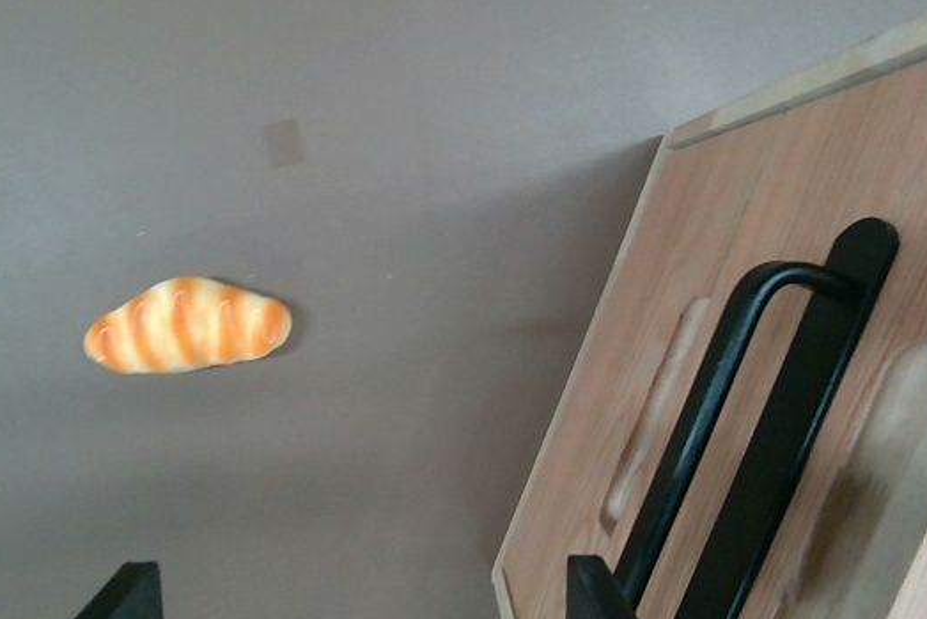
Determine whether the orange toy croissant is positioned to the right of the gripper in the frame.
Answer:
No.
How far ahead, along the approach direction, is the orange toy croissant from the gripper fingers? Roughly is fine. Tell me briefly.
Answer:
I'd say 29 centimetres.
